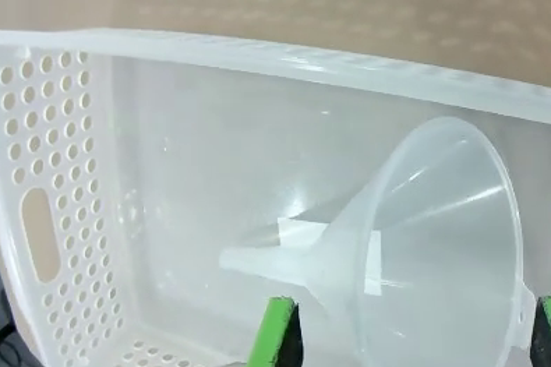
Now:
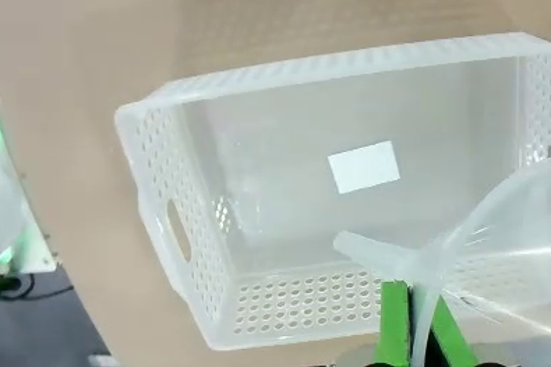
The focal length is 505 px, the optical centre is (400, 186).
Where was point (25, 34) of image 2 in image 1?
out of view
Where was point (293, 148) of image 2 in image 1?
[234, 184]
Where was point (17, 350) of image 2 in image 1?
hidden
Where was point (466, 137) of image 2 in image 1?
[510, 269]
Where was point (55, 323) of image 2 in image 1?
hidden
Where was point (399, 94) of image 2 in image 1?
[416, 156]
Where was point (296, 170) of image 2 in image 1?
[232, 219]
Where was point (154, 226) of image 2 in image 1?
out of view
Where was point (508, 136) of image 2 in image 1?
out of view
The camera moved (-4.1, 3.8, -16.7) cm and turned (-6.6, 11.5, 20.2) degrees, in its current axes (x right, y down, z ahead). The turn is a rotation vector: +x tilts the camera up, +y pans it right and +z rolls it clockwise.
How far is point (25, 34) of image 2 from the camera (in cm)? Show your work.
Same point in image 1: out of view, so can't triangulate
Estimated depth: about 30.5 cm
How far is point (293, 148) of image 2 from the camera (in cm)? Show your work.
Same point in image 1: (234, 184)
Lens distortion: too large to triangulate
Estimated depth: about 38.1 cm
